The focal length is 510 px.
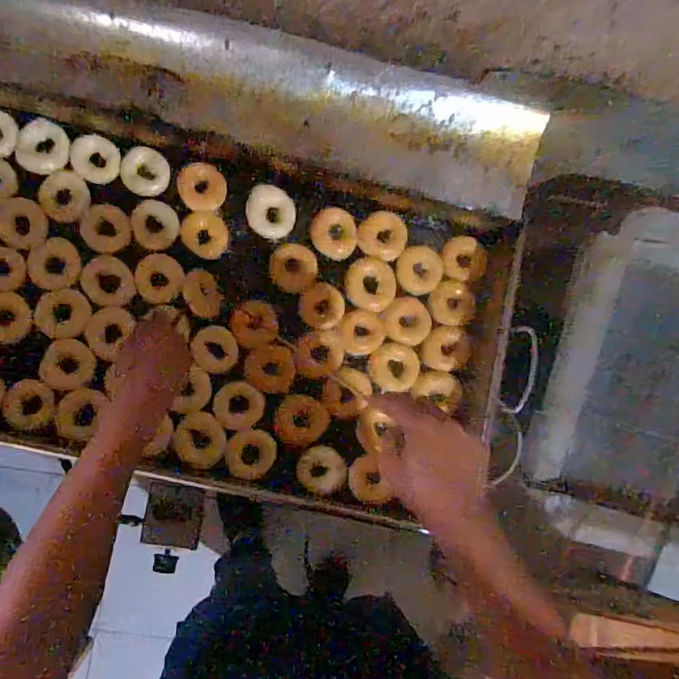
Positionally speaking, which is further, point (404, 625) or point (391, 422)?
point (391, 422)

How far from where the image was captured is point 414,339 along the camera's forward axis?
82.1 centimetres

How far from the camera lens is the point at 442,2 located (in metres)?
0.610

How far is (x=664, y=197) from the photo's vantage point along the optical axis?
0.778 m

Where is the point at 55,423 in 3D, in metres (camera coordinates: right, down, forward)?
(-0.405, 0.121, 0.687)

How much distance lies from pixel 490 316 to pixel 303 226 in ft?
1.062

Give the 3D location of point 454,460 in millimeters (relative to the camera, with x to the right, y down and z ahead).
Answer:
(169, 185, 784)

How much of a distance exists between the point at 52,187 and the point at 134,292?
0.633 feet

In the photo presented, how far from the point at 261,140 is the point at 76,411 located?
47.2 cm

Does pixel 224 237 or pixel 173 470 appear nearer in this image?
pixel 173 470

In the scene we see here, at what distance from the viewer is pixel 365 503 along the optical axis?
0.750 metres

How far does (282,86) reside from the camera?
72.3 cm

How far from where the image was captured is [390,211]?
814mm

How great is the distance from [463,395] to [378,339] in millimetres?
154

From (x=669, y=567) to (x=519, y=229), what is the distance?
559 millimetres

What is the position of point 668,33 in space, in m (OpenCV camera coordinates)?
(0.358, -0.334, 0.634)

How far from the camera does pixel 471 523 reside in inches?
29.70

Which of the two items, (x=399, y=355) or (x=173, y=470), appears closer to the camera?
(x=173, y=470)

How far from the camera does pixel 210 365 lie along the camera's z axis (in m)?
0.748

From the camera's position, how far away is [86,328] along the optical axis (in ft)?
2.361

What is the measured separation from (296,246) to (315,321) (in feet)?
0.389
